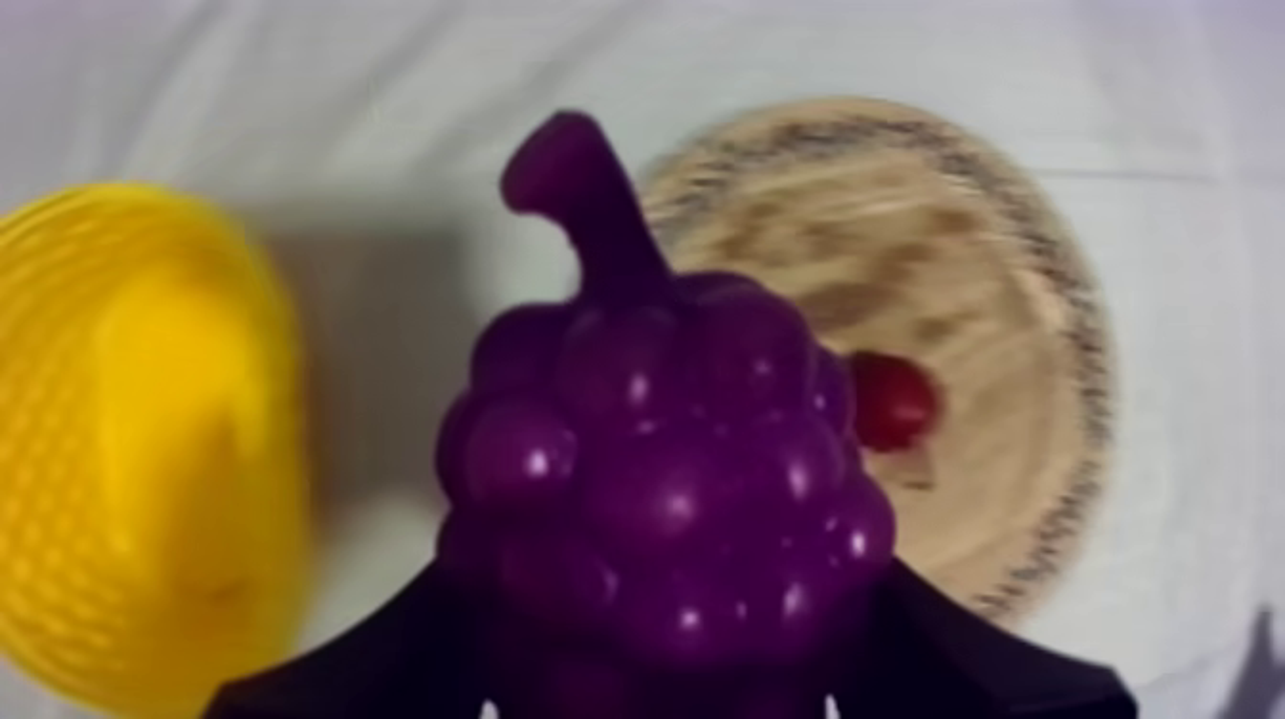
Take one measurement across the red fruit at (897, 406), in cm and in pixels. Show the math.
Actual span ~ 5.1 cm
Edges: (892, 356), (902, 449)
Apparent span = sqrt((902 - 892)**2 + (449 - 356)**2) = 94 px
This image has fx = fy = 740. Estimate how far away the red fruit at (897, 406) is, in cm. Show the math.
Distance from the camera = focal length * actual span / apparent span = 740 * 5.1 / 94 = 40.1 cm
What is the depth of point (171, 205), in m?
0.275
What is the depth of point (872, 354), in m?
0.398
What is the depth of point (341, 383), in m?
0.383
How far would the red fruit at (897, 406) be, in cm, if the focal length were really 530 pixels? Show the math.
Distance from the camera = focal length * actual span / apparent span = 530 * 5.1 / 94 = 28.8 cm
